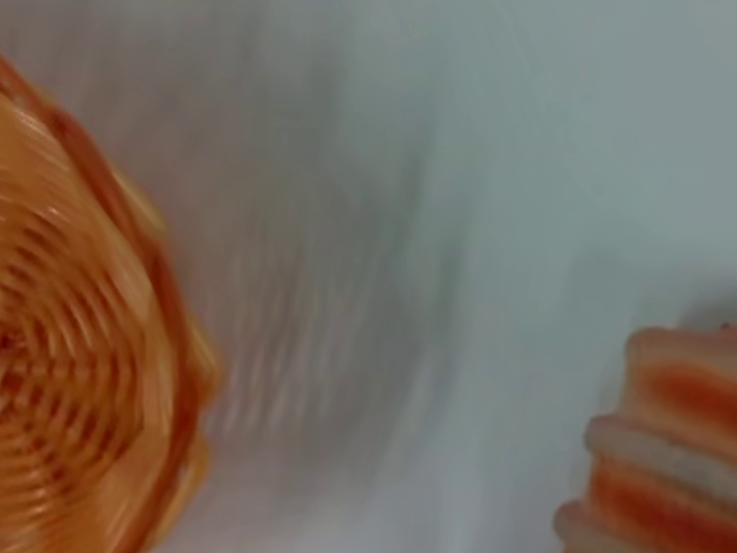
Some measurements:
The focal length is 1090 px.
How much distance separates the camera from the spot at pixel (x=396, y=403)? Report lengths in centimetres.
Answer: around 22.6 centimetres
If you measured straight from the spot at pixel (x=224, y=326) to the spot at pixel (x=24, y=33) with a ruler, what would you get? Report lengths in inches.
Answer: around 3.3 inches
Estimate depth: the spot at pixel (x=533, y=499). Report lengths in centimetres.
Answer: around 21.7 centimetres
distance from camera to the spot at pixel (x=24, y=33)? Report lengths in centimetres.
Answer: around 25.6 centimetres
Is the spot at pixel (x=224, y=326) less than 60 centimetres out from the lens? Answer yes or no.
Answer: yes
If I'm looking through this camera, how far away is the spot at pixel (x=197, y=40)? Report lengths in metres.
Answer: around 0.244 metres
